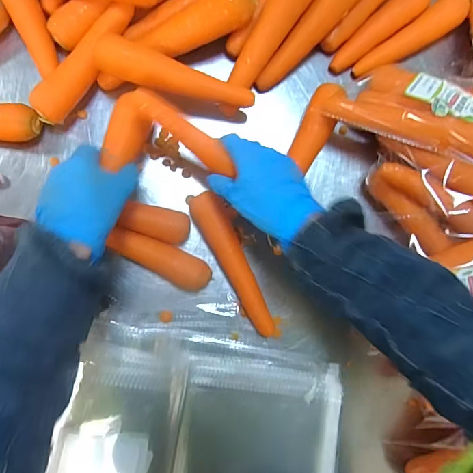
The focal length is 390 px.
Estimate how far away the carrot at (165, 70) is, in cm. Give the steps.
Opposite edges: (96, 44), (249, 107)
Actual span ≈ 18.8 cm
Span in pixels = √((249 - 96)² + (107 - 44)²) = 165 px
Depth = focal length × actual span / span in pixels = 390 × 18.8 / 165 = 44.4 cm
